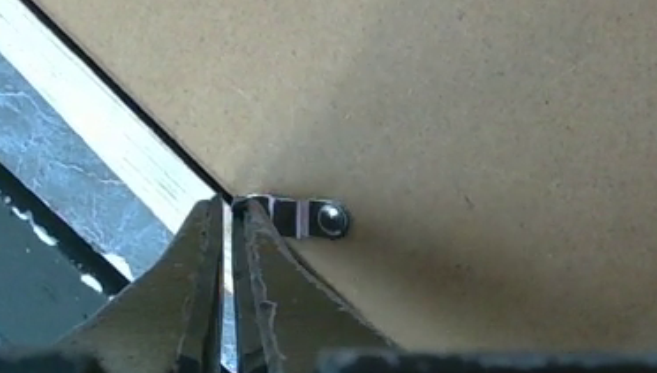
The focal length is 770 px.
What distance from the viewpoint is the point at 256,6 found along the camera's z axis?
15.5cm

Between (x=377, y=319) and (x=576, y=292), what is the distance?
3.8 centimetres

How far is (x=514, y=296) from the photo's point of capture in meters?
0.141

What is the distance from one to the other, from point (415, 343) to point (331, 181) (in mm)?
35

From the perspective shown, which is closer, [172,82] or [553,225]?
[553,225]

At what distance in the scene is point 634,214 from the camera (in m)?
0.130

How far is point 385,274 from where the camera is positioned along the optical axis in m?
0.152

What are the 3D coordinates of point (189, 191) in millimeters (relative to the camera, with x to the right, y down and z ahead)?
(-30, 1, 163)

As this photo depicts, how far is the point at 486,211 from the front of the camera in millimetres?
141

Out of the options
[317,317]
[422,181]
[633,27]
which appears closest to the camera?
[317,317]

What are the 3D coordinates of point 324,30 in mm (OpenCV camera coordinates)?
(-1, -31, 149)

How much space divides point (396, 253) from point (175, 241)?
0.050m

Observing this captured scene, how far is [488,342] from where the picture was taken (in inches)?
5.71

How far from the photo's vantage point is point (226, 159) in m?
0.164

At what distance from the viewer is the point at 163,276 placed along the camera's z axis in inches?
3.94

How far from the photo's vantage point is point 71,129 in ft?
0.657

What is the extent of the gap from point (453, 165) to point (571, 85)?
25 mm

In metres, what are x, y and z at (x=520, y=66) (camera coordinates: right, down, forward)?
(0.032, -0.021, 0.134)

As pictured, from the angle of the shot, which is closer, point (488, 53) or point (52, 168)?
point (488, 53)

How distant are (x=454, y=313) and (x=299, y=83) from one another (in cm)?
5.3

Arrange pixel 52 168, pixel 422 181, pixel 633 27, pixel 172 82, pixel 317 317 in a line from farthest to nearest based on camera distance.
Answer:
1. pixel 52 168
2. pixel 172 82
3. pixel 422 181
4. pixel 633 27
5. pixel 317 317

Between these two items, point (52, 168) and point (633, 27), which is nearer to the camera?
point (633, 27)
